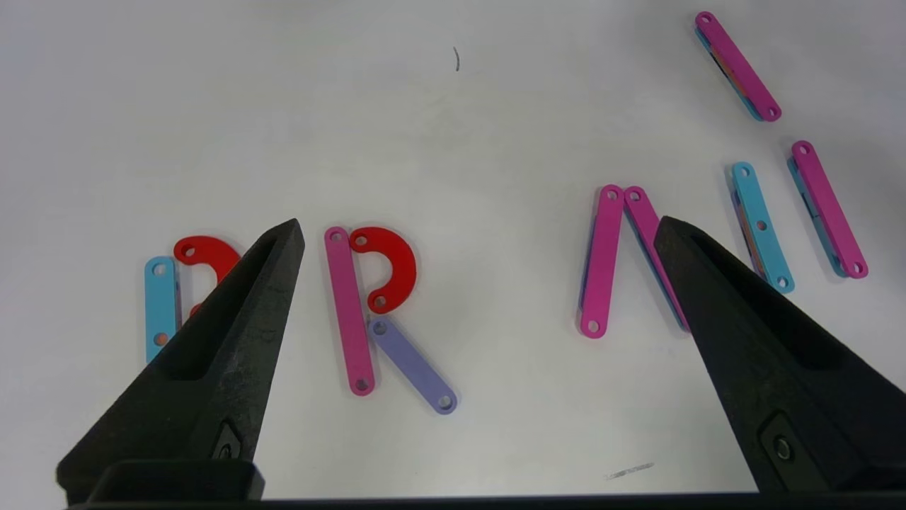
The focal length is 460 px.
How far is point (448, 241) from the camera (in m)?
0.37
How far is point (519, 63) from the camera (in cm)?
44.2
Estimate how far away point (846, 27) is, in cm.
49.3
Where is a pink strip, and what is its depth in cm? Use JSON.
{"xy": [354, 337], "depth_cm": 33.5}
